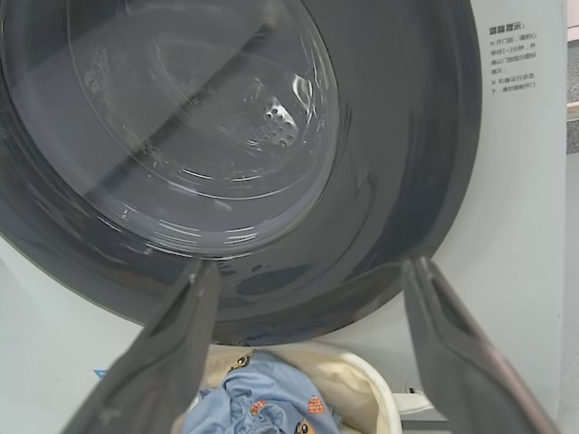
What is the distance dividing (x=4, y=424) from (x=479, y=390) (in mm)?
1041

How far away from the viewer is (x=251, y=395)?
0.479 meters

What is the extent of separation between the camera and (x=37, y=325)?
3.755ft

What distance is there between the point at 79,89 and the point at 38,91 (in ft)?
0.123

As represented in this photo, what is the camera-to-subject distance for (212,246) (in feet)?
1.619

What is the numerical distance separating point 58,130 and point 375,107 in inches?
12.89

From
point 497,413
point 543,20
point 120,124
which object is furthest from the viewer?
point 120,124

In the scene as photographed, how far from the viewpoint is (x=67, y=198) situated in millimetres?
504

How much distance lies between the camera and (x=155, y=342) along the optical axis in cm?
8.5

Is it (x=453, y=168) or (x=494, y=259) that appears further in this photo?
(x=494, y=259)

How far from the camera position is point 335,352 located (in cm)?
49.4

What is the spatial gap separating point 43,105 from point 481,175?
413 millimetres

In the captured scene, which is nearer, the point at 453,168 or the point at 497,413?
the point at 497,413

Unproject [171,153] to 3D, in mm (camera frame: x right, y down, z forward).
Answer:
(-121, -65, 488)

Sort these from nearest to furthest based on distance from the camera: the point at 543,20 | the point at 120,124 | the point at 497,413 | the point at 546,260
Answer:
the point at 497,413 → the point at 543,20 → the point at 546,260 → the point at 120,124

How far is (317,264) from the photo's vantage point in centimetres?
42.9

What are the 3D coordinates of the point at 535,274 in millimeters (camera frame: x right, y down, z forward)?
(224, 53, 421)

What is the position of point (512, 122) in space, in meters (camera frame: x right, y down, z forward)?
(0.168, -0.072, 0.347)

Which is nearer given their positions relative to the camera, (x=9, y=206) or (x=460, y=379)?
(x=460, y=379)

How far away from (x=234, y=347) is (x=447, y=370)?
0.498 m

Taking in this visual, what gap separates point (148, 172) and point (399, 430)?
347mm

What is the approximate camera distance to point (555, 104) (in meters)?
0.333

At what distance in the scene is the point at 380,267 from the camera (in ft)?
1.314
